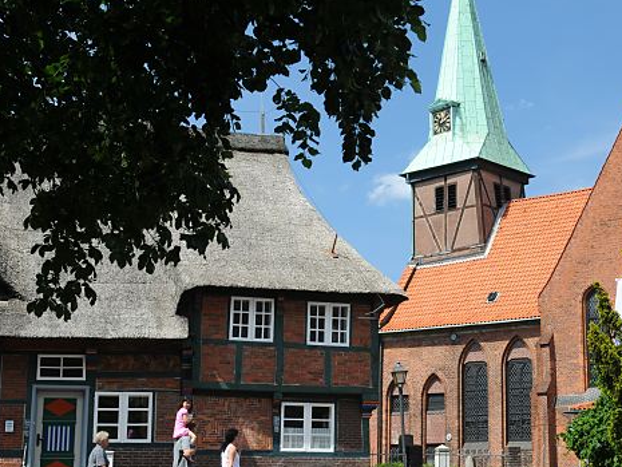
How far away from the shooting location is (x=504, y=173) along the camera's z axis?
53444 millimetres

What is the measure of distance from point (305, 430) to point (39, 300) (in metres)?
13.4

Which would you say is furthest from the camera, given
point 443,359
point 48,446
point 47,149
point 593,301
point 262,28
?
point 443,359

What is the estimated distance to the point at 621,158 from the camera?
123 feet

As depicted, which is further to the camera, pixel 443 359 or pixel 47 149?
pixel 443 359

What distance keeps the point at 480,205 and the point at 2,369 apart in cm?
3192

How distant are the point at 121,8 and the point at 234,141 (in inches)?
778

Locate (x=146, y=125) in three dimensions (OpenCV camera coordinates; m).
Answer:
(-1.69, -1.12, 11.33)

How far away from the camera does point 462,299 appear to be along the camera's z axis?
48.4 m

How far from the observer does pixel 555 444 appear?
39620 mm

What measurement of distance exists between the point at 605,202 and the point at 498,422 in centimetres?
1092

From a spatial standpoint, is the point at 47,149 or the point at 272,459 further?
the point at 272,459

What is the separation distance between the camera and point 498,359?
44.6m

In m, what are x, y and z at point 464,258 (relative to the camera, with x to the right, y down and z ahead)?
(7.19, 1.19, 51.09)

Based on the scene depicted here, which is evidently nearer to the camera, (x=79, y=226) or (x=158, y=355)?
(x=79, y=226)

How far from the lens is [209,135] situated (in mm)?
9265

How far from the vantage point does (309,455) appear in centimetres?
2466

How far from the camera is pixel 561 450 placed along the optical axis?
3949 cm

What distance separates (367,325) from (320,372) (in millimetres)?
1679

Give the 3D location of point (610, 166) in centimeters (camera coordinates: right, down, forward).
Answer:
(1049, -234, 3799)

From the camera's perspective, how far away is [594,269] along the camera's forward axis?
1514 inches

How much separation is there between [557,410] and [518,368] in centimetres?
435

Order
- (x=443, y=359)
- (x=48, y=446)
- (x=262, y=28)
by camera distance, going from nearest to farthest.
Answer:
(x=262, y=28) → (x=48, y=446) → (x=443, y=359)
